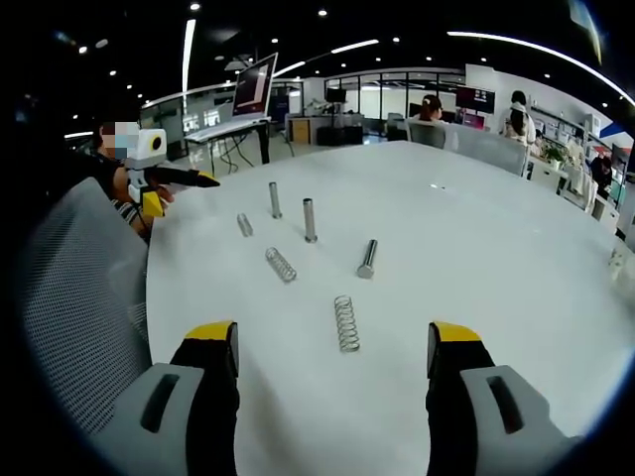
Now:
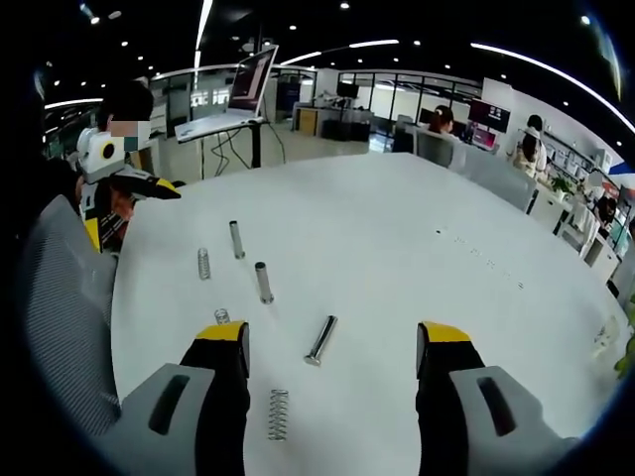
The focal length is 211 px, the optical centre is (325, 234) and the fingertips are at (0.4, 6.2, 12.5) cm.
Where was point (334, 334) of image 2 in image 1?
[376, 253]
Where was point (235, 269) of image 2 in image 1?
[275, 226]
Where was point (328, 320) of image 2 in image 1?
[371, 243]
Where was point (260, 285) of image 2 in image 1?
[306, 221]
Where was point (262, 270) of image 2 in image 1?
[309, 204]
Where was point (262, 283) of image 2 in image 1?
[308, 218]
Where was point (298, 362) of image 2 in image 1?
[351, 276]
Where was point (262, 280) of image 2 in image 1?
[308, 214]
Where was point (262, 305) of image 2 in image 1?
[307, 244]
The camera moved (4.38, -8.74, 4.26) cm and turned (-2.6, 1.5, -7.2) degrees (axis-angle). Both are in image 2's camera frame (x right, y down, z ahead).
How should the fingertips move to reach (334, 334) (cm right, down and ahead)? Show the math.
Same point in image 1: (376, 253)
Lens distortion: too large to triangulate
Depth by eye ≈ 21.0 cm
Right of the camera ≈ 1.0 cm
Down from the camera ≈ 10.8 cm
From the fingertips = (right, down, depth) − fingertips = (1.0, 10.8, 21.0) − (0.4, 6.2, 12.5) = (0.6, 4.6, 8.5) cm
Between the fingers? no
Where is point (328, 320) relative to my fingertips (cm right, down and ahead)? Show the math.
Same point in image 1: (371, 243)
Lens distortion: too large to triangulate
Depth by eye ≈ 21.6 cm
Right of the camera ≈ 0.4 cm
Down from the camera ≈ 9.4 cm
From the fingertips = (right, down, depth) − fingertips = (0.4, 9.4, 21.6) − (0.4, 6.2, 12.5) = (0.0, 3.2, 9.1) cm
Between the fingers? no
